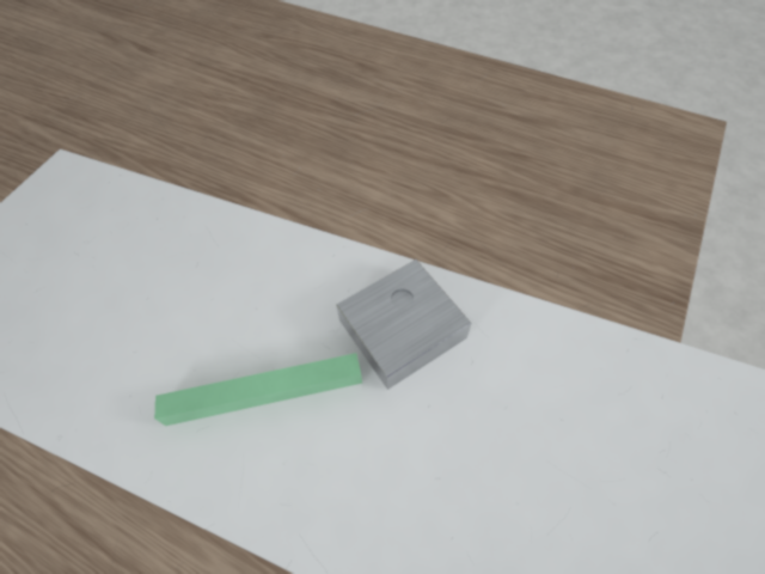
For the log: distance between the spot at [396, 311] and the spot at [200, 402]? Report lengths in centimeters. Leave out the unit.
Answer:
14.4
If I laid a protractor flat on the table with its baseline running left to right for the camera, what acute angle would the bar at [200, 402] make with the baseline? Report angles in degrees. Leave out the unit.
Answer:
12
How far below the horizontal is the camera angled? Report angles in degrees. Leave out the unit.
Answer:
58
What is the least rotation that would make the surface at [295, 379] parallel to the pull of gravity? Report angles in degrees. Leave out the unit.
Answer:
90
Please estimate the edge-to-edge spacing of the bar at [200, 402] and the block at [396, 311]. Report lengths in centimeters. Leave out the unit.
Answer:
0.6
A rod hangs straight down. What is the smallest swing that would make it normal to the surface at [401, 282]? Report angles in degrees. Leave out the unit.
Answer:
1
